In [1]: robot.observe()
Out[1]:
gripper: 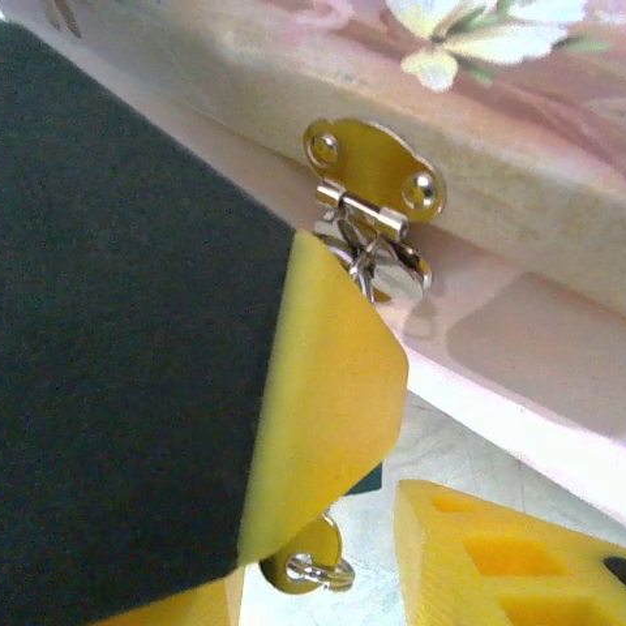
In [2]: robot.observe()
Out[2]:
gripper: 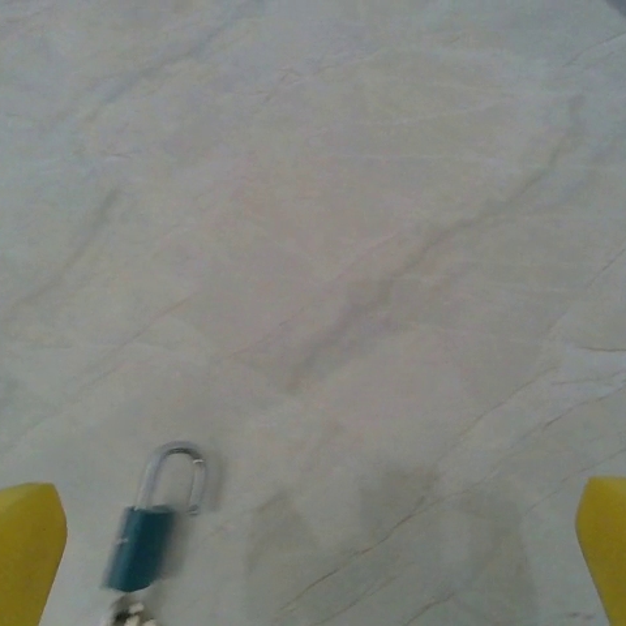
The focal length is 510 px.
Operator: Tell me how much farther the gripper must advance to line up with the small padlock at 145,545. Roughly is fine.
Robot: About 53 mm along the axis.
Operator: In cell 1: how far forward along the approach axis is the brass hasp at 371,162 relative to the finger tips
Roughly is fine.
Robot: 7 mm along the approach axis.
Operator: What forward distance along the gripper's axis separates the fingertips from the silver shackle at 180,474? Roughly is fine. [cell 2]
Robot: 76 mm.
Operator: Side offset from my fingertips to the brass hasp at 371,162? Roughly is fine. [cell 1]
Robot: 7 mm right.
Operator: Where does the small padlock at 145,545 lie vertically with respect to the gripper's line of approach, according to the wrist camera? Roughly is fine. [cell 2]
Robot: It's 76 mm down.
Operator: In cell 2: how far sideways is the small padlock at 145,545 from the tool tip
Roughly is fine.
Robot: 58 mm left, more or less.
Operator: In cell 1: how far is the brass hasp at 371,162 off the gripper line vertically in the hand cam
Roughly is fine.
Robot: Target offset 60 mm up.
